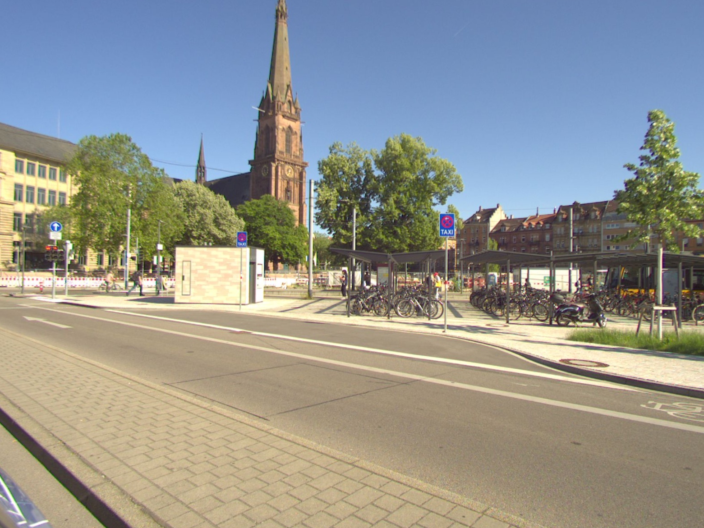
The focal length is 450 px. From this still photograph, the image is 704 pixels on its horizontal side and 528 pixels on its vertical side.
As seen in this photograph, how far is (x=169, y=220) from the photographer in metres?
68.1

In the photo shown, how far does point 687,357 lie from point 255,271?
1882 cm

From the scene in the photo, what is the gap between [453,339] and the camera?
10.8m

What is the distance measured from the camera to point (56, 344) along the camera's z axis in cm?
941

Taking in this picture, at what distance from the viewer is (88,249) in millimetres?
69248

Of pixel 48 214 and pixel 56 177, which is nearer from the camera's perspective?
pixel 48 214

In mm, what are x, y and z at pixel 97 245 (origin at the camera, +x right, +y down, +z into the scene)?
(-33427, -2373, 59748)

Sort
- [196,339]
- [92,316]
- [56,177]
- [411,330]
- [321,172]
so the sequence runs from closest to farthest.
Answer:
[196,339]
[411,330]
[92,316]
[321,172]
[56,177]

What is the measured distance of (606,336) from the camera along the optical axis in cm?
1129

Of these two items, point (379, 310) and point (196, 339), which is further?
point (379, 310)

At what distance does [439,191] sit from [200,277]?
4306 cm

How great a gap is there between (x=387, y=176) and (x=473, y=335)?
171ft

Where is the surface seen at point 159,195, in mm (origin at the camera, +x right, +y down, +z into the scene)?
(-28148, -9724, 66331)

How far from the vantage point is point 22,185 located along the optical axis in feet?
231

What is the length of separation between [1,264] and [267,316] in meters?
69.7

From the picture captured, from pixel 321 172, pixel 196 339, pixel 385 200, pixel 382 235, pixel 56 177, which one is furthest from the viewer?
pixel 56 177

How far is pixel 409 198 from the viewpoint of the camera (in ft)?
193

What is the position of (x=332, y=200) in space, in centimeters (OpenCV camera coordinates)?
(-259, -822, 5974)

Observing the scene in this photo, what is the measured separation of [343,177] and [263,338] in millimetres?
54604

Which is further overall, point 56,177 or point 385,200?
point 56,177

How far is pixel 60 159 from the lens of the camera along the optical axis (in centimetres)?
7640

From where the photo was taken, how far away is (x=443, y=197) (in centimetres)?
6197

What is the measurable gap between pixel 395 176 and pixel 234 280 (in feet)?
141
